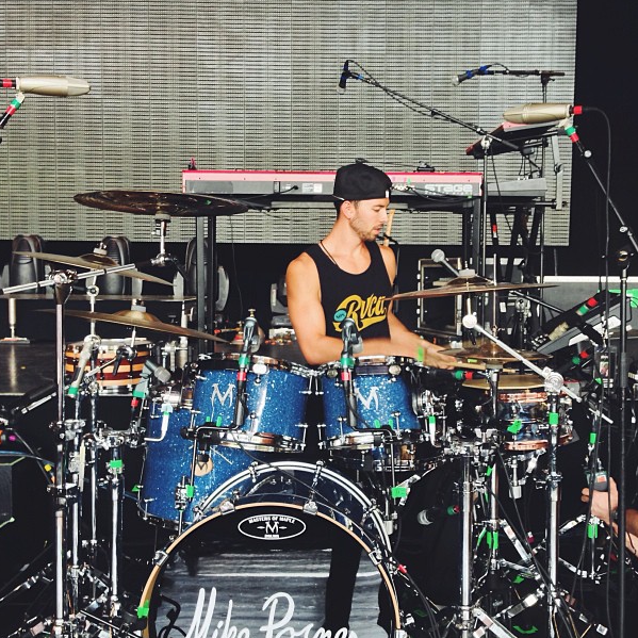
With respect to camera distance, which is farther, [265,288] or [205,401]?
[265,288]

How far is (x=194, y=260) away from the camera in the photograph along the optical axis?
6.27m

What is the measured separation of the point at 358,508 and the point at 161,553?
1.87 feet

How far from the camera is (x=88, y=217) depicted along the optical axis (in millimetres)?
7878

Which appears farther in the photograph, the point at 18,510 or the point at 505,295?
the point at 505,295

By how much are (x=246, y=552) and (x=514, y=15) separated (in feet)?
21.2

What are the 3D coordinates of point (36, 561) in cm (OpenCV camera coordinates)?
(-114, 98, 343)

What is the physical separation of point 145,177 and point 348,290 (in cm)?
492

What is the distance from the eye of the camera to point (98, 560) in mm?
3446

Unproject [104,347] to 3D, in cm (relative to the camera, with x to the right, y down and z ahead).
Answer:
(-97, 13, 388)

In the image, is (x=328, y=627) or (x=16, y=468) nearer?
(x=328, y=627)

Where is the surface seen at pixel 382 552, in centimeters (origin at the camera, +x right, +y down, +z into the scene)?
(18, 64, 235)

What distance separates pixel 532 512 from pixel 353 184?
1.81m

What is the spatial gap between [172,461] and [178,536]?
0.34 m

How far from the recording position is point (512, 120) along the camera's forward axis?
274 cm

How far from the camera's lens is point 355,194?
133 inches

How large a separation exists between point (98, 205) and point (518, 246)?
4.73 meters

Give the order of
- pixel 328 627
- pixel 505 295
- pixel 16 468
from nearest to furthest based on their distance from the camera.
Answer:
1. pixel 328 627
2. pixel 16 468
3. pixel 505 295

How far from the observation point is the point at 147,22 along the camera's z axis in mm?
7755

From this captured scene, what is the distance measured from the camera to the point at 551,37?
752cm

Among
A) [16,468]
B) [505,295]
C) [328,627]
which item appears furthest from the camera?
[505,295]

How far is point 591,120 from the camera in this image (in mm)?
6850

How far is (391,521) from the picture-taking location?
2730 millimetres
